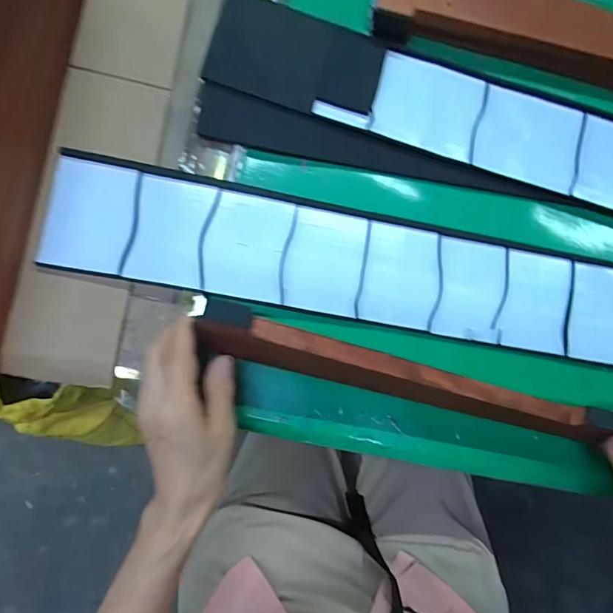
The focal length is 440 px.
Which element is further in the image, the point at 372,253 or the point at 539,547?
the point at 539,547

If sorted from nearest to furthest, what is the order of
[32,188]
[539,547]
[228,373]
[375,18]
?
[228,373]
[32,188]
[375,18]
[539,547]

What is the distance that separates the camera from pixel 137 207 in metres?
0.379

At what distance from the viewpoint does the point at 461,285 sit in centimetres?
38.5

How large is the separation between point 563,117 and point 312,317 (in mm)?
304

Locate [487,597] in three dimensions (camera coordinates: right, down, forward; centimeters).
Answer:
(19.0, 30.5, 41.8)

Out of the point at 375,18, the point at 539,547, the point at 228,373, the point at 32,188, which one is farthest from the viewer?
the point at 539,547

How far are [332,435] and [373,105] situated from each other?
0.963ft

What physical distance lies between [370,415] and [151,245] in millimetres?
227

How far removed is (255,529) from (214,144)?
37.6cm

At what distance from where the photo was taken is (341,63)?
420mm

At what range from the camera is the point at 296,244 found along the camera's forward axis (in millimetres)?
383

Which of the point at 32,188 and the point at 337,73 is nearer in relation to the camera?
the point at 32,188

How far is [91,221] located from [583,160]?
17.16 inches

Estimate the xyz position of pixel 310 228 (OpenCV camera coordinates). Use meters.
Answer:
(0.006, -0.064, 0.387)

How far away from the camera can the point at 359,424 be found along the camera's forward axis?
0.362m

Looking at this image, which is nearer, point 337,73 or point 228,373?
point 228,373

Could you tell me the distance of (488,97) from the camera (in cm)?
41.9

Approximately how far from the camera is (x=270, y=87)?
40.6cm

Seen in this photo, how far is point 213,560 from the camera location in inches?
17.10

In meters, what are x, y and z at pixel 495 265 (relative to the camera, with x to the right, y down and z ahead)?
(0.171, -0.035, 0.390)

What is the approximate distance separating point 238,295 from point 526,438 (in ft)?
0.923

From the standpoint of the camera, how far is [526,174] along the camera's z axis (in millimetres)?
404
